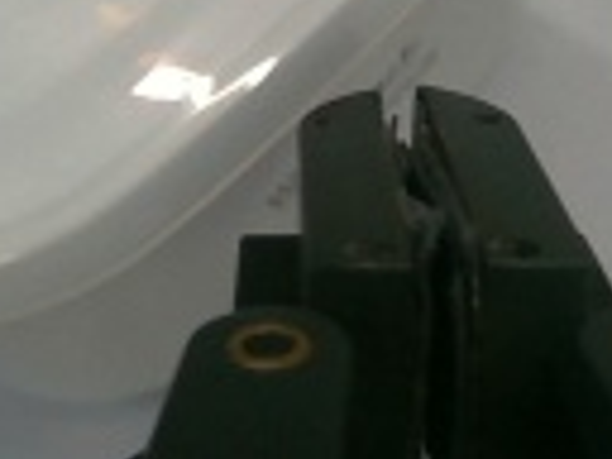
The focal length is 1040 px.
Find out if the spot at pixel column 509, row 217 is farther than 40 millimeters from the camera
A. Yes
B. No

A

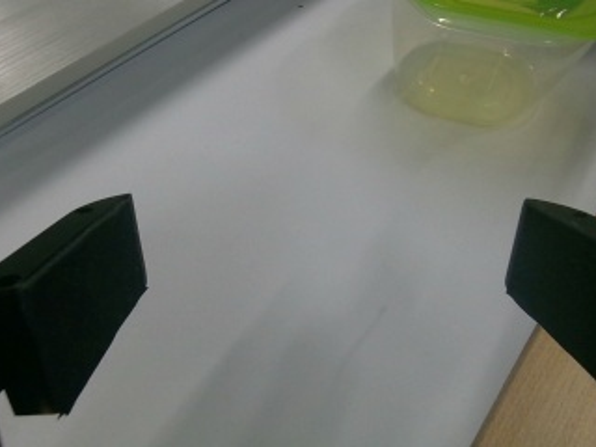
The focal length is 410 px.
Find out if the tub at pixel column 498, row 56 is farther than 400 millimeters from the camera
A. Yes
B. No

B

